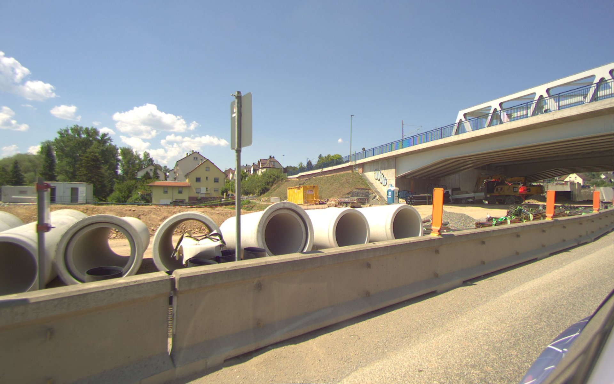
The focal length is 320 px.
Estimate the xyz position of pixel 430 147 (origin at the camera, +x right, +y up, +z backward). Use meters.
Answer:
(15.59, 4.83, -38.62)

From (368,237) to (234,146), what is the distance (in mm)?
4819

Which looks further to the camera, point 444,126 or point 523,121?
point 444,126

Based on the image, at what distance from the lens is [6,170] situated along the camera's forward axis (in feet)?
224

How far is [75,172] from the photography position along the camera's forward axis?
7153 centimetres

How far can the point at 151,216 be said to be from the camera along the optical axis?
1500 cm

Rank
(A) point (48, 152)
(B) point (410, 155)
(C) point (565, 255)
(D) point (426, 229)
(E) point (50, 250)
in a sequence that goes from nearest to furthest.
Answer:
(E) point (50, 250), (C) point (565, 255), (D) point (426, 229), (B) point (410, 155), (A) point (48, 152)

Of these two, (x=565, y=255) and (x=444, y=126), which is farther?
(x=444, y=126)

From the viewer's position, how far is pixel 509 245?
6196mm

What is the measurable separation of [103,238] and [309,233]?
510cm

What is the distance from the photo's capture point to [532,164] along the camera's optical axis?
2303 inches

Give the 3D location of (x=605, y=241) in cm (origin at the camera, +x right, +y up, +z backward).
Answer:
(878, -147, -922)

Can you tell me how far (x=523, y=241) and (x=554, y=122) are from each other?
25450 mm

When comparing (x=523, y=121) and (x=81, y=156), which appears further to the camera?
(x=81, y=156)

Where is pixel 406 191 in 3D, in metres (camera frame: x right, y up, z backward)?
(15.24, -0.50, -46.47)

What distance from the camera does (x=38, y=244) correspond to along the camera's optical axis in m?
5.13

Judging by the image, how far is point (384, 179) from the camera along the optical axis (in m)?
48.2

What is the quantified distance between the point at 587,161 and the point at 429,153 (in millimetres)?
30935

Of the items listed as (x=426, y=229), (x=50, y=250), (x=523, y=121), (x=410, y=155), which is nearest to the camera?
(x=50, y=250)

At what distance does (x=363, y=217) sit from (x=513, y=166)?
6780cm

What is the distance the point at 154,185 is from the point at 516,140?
73.5 m

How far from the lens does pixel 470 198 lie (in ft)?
137

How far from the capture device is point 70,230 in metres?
5.42
